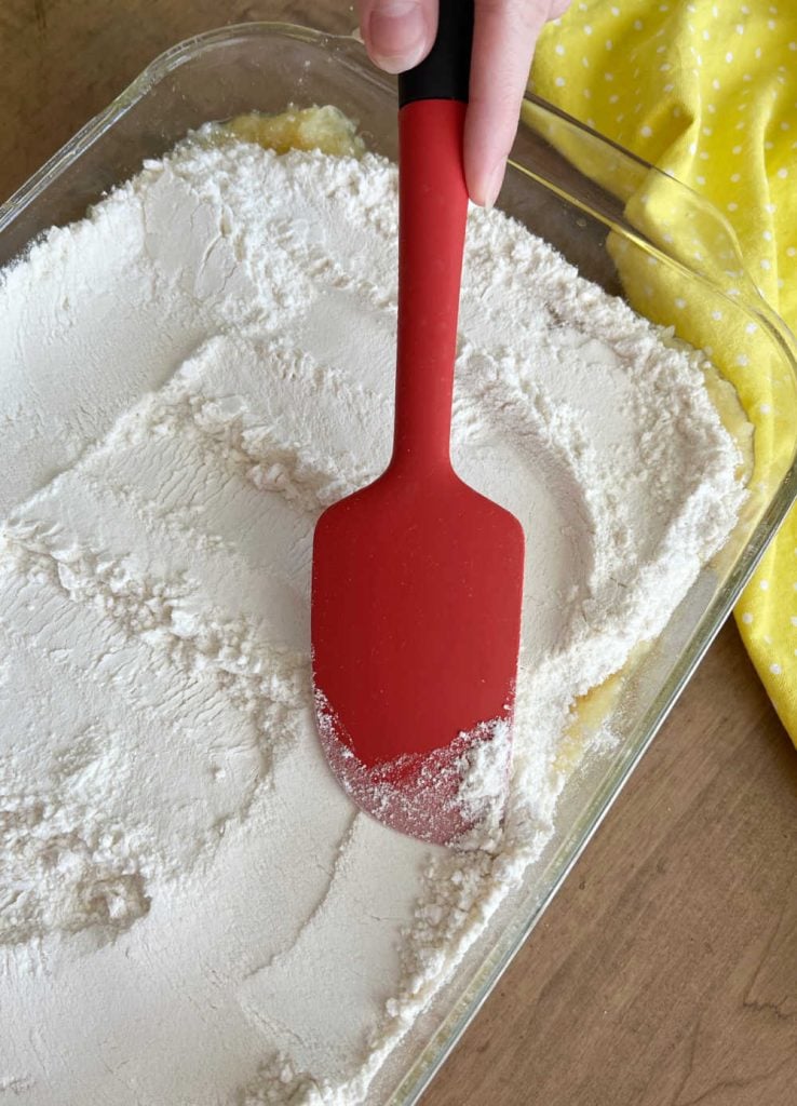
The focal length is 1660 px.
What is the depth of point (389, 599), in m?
0.453
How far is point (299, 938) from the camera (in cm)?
44.5
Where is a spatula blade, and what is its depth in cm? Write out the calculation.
Location: (415, 643)
Endpoints: (405, 832), (421, 484)
Span in the image = √((421 − 405)² + (832 − 484)²) = 348 px
Real span ≈ 9.5 cm
Depth = focal length × real span / span in the image = 1660 × 9.5 / 348 = 45.3 cm
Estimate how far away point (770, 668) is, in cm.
49.1
